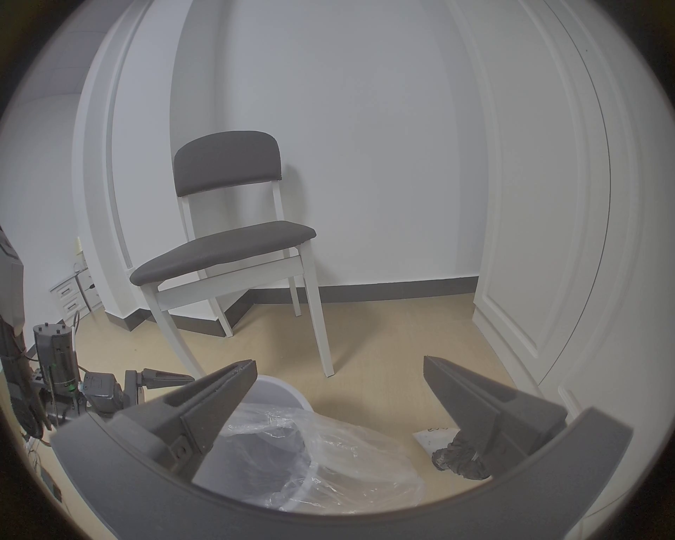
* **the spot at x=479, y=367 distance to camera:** 438 mm.
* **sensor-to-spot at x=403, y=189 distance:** 678 mm.
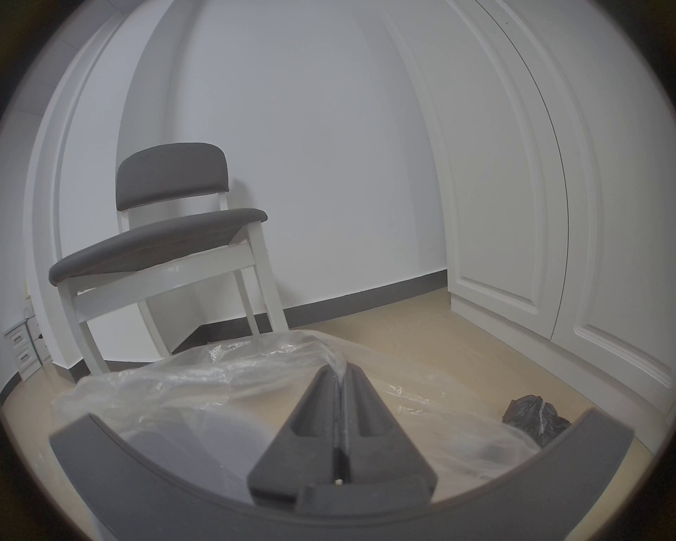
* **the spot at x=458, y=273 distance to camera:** 548 mm.
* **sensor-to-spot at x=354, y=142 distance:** 664 mm.
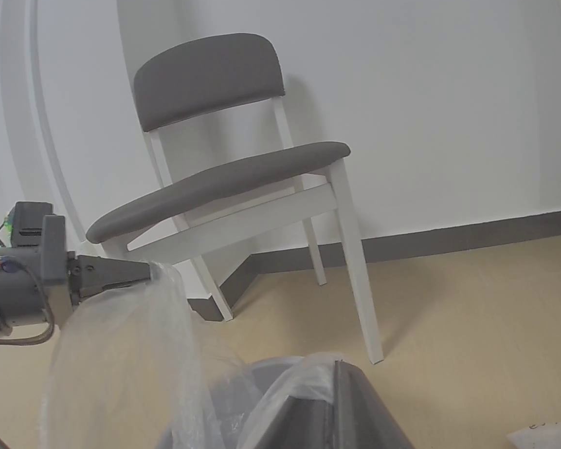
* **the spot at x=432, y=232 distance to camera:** 714 mm.
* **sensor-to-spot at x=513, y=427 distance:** 208 mm.
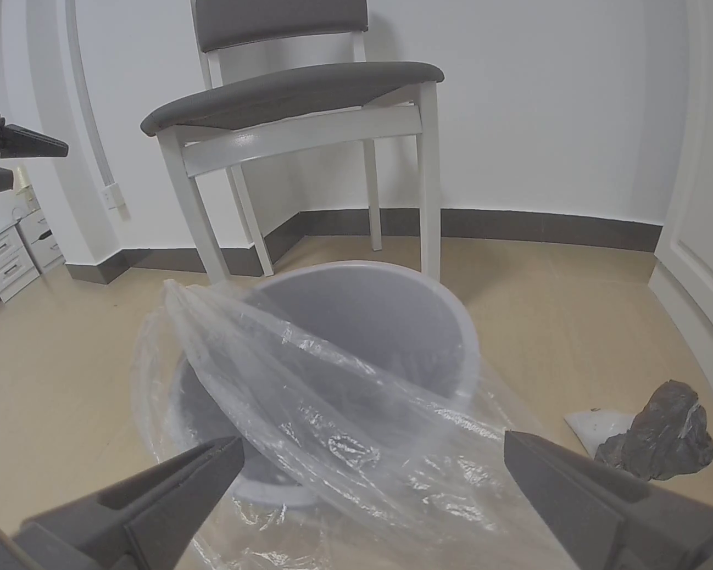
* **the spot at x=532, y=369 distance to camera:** 409 mm.
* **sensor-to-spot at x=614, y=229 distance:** 654 mm.
